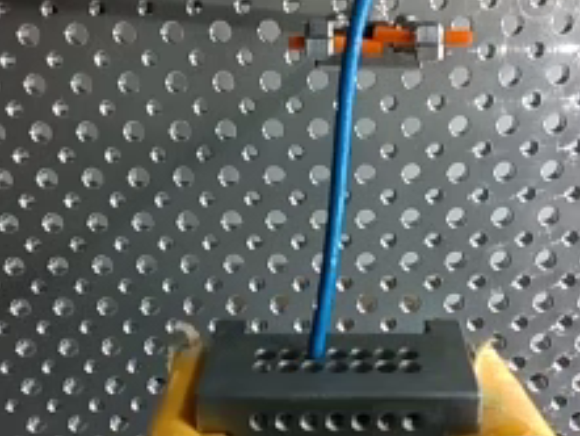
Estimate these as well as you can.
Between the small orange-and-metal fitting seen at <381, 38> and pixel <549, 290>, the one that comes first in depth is the small orange-and-metal fitting seen at <381, 38>.
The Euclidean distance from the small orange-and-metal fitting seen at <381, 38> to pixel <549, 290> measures 21.2 cm.
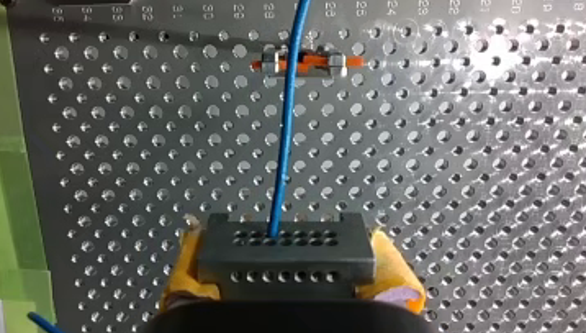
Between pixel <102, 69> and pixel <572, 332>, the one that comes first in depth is pixel <102, 69>.
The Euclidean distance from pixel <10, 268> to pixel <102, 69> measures 17.0 cm.
